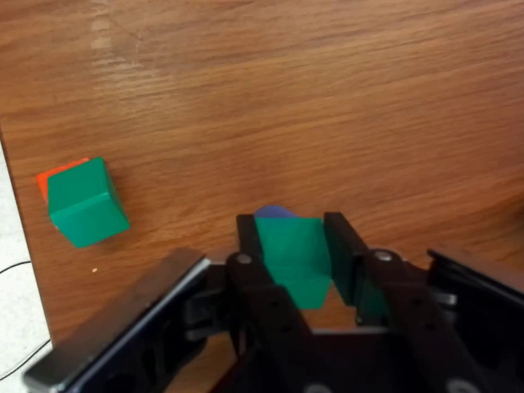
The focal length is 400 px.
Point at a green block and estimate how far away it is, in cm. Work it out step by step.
Pixel: (85, 209)
Opposite edges: (68, 169), (98, 241)
Apparent span = √((98 − 68)² + (241 − 169)²) = 78 px
True span ≈ 3.7 cm
Distance = focal length × true span / apparent span = 400 × 3.7 / 78 = 19.0 cm
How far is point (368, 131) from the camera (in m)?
0.227
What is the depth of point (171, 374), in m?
0.097
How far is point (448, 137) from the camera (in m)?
0.228
